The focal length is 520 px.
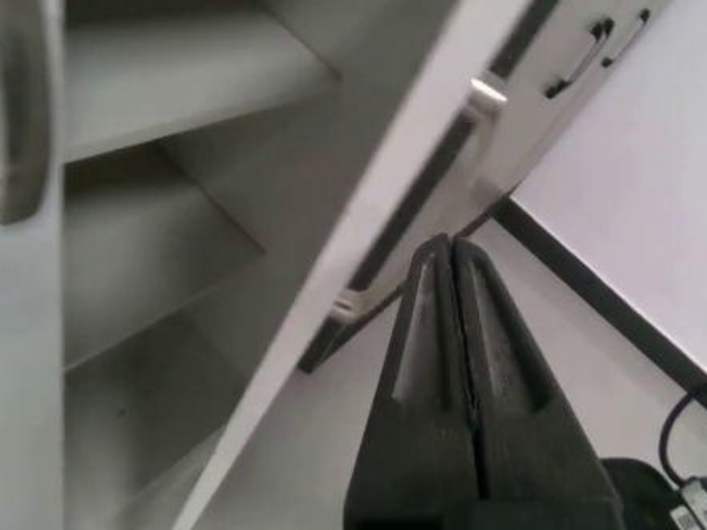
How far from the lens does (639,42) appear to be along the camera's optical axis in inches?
34.68

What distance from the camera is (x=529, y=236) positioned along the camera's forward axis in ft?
3.81

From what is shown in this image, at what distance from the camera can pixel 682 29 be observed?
835 millimetres

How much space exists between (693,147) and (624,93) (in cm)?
16.2

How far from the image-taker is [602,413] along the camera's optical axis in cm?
97.6

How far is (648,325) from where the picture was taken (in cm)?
108.2

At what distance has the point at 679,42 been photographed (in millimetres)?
846

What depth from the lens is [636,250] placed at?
1.04m

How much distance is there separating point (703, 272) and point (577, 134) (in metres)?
0.38

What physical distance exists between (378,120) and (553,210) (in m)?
0.83

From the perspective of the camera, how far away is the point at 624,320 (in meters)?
1.11

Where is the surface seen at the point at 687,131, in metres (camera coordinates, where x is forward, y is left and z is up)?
(0.892, -0.616, 0.248)

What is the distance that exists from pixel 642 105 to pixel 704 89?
0.342ft

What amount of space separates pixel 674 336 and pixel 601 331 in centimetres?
15.5

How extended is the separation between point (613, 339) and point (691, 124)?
488 millimetres

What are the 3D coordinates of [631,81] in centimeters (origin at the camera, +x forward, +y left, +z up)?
(91.6, -51.9, 34.3)

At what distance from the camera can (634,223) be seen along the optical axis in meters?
1.02

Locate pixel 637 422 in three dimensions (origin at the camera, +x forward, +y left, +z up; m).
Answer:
(0.996, -0.585, -0.325)
